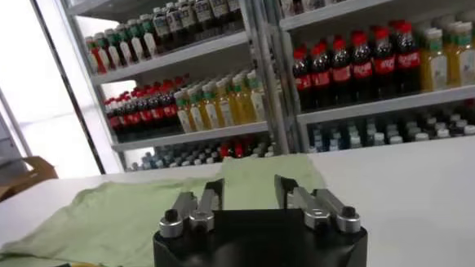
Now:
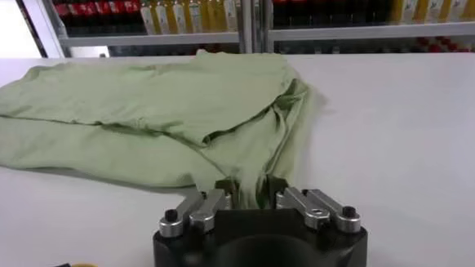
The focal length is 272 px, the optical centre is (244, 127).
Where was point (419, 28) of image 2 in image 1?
[458, 92]
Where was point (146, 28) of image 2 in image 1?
[183, 128]
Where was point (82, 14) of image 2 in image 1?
[129, 123]
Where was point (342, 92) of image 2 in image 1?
[374, 201]
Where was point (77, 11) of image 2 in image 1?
[126, 121]
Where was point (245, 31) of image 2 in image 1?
[274, 118]
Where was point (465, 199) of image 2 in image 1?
out of view
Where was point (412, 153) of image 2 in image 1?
out of view
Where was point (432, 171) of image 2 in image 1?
out of view
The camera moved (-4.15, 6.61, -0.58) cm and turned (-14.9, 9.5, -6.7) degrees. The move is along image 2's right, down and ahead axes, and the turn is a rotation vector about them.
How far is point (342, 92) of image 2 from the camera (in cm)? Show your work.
Same point in image 1: (374, 201)
Lens distortion: small
Without the rotation = (374, 201) rotated by (14.9, -9.5, 6.7) degrees = (314, 137)
Shift in y = 137 - 92 = 45 px
Pixels from centre = 137 - 127 = 10 px
Depth = (focal length × move down - pixels from centre × move ahead) / shift = (272 × 6.61 - 10 × (-0.58)) / 45 = (1797.92 - (-5.8)) / 45 = 1803.72 / 45 = 40.1 cm
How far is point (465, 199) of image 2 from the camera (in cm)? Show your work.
Same point in image 1: out of view, so can't triangulate
Estimated depth ≈ 22.1 cm
